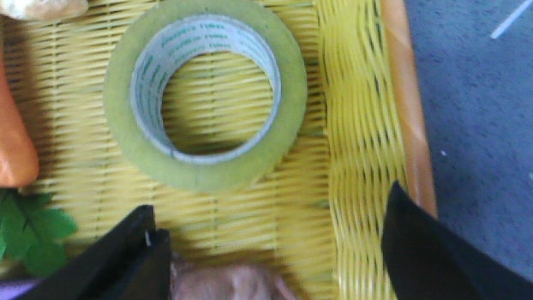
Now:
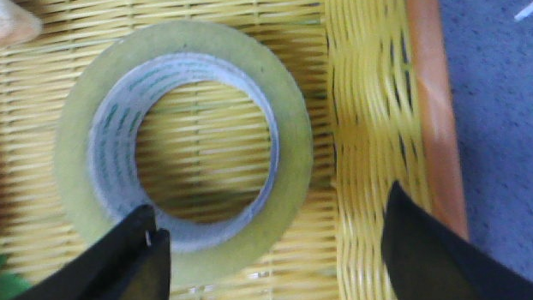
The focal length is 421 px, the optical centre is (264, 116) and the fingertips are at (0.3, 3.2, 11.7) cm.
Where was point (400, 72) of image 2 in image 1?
[373, 25]
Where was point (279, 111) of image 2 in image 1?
[280, 57]
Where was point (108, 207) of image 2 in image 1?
[146, 131]
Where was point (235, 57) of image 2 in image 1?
[245, 17]
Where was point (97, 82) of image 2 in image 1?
[137, 37]
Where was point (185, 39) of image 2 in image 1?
[206, 4]
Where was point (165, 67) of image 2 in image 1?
[190, 28]
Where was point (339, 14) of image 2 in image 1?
out of view
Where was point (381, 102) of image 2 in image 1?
[360, 51]
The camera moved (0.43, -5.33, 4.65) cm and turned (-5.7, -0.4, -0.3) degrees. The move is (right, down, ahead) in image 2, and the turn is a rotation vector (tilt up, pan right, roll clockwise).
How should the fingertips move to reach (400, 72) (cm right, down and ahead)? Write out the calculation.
Match in image 1: (373, 25)
Lens distortion: small
Corrected for the turn = (373, 25) rotated by (5.7, 0.4, 0.3) degrees = (380, -20)
Disparity in y = -20 - 72 = -92 px
Pixels from centre = -20 - 116 = -136 px
Depth = (focal length * move down - pixels from centre * move ahead) / disparity = (421 * (-5.33) - (-136) * 4.65) / (-92) = (-2243.93 - (-632.4)) / (-92) = -1611.53 / (-92) = 17.5 cm
Right of the camera = (x - centre x) * depth / focal length = (400 - 264) * 17.5 / 421 = 5.7 cm
Down from the camera = (y - centre y) * depth / focal length = (72 - 116) * 17.5 / 421 = -1.8 cm
Offset = (right, down, depth) - fingertips = (5.7, -1.8, 17.5) - (0.3, 3.2, 11.7) = (5.4, -5.0, 5.8) cm
Between the fingers? no
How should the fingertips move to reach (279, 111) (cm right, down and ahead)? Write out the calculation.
Match in image 1: (280, 57)
Lens distortion: small
Corrected for the turn = (280, 57) rotated by (5.7, 0.4, 0.3) degrees = (284, 14)
Disparity in y = 14 - 111 = -97 px
Pixels from centre = 14 - 116 = -102 px
Depth = (focal length * move down - pixels from centre * move ahead) / disparity = (421 * (-5.33) - (-102) * 4.65) / (-97) = (-2243.93 - (-474.3)) / (-97) = -1769.63 / (-97) = 18.2 cm
Right of the camera = (x - centre x) * depth / focal length = (279 - 264) * 18.2 / 421 = 0.6 cm
Down from the camera = (y - centre y) * depth / focal length = (111 - 116) * 18.2 / 421 = -0.2 cm
Offset = (right, down, depth) - fingertips = (0.6, -0.2, 18.2) - (0.3, 3.2, 11.7) = (0.3, -3.4, 6.5) cm
Between the fingers? no
